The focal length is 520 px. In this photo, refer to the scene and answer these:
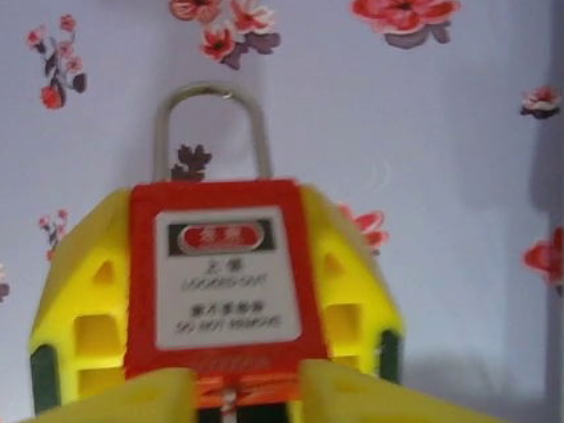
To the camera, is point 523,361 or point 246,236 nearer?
point 246,236

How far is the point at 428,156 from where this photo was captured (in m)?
0.618

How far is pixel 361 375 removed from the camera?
0.280 ft

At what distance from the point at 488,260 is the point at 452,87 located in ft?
0.674

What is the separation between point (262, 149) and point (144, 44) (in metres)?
0.192

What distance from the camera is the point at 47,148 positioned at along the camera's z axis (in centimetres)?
62.2

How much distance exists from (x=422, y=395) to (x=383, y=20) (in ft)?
1.917

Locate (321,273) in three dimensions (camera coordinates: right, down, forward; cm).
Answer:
(0.8, 1.3, 11.6)

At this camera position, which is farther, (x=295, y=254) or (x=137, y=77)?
(x=137, y=77)

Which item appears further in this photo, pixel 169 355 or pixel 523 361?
pixel 523 361

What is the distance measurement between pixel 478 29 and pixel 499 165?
0.515 ft

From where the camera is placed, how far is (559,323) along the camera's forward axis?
633mm

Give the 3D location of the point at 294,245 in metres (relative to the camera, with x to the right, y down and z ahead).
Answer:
(0.002, 0.007, 0.108)

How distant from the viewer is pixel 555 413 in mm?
645

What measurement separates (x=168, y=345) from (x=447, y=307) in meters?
0.591

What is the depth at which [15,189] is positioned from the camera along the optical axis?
629 millimetres

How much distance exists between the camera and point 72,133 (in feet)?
2.033

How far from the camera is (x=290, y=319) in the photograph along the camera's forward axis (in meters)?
0.099

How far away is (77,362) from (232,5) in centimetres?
55.9

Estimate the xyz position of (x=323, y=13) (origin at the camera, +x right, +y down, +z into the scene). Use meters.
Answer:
(0.048, -0.230, 0.599)

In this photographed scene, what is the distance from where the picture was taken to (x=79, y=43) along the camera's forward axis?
605mm
